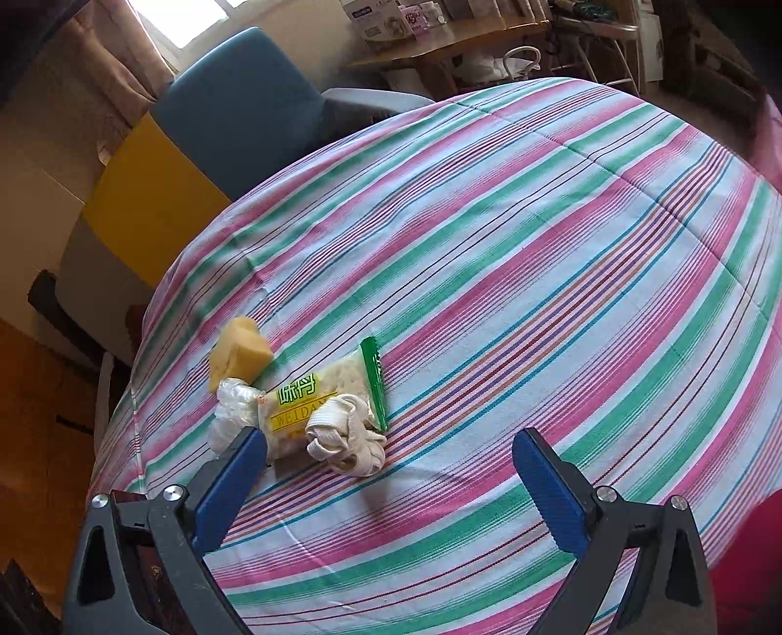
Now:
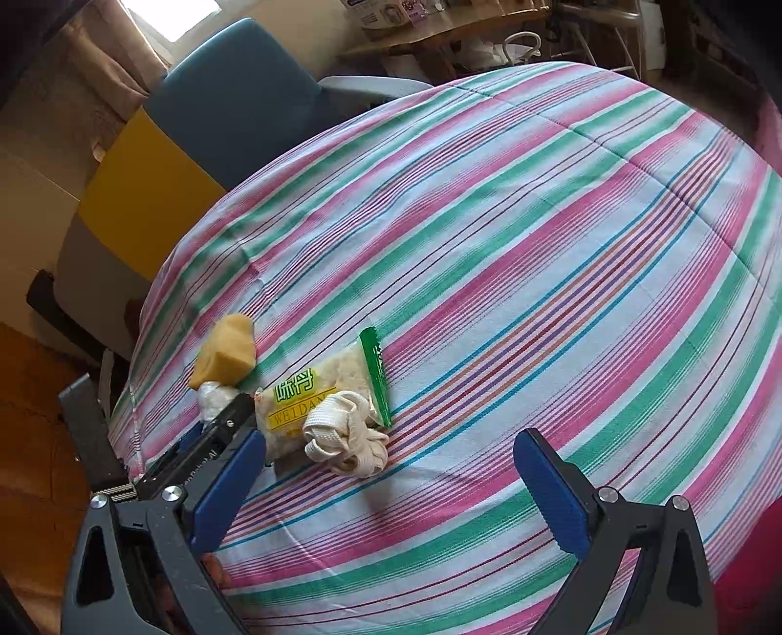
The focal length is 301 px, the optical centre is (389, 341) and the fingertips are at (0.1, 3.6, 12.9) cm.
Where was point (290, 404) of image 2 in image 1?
[292, 407]
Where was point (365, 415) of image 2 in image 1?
[363, 417]
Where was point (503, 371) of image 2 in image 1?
[495, 378]
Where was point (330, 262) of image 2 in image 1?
[332, 273]
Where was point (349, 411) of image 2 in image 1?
[348, 412]
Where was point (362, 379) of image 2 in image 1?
[361, 385]
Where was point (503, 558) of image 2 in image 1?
[495, 554]
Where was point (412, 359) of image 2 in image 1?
[410, 366]
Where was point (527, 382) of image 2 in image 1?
[517, 388]
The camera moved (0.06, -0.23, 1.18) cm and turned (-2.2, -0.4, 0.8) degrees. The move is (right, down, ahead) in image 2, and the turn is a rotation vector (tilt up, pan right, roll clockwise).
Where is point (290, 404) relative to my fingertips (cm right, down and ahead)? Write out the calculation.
Same point in image 1: (292, 407)
Lens distortion: small
With the camera's turn undone = (292, 407) rotated by (2.2, 0.4, -0.8) degrees = (296, 396)
Parallax in y = 396 - 404 = -8 px, too small to triangulate
Depth ≈ 18.4 cm
Right of the camera ≈ -6.4 cm
Down from the camera ≈ 4.0 cm
Offset = (right, down, depth) - fingertips = (-6.4, 4.0, 18.4) - (0.1, 3.6, 12.9) = (-6.5, 0.4, 5.5) cm
Is that point where the fingertips would close? no
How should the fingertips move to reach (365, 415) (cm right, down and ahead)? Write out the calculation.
Same point in image 1: (363, 417)
Lens distortion: small
With the camera's turn undone = (363, 417) rotated by (2.2, 0.4, -0.8) degrees = (366, 405)
Parallax in y = 405 - 415 = -10 px
Pixels from centre = 405 - 341 = 64 px
Depth = (focal length * move down - pixels from centre * move ahead) / parallax = (301 * (-0.23) - 64 * 1.18) / (-10) = (-69.23 - 75.52) / (-10) = -144.75 / (-10) = 14.5 cm
Right of the camera = (x - centre x) * depth / focal length = (365 - 389) * 14.5 / 301 = -1.2 cm
Down from the camera = (y - centre y) * depth / focal length = (415 - 341) * 14.5 / 301 = 3.6 cm
Offset = (right, down, depth) - fingertips = (-1.2, 3.6, 14.5) - (0.1, 3.6, 12.9) = (-1.3, 0.0, 1.6) cm
Is that point where the fingertips would close? no
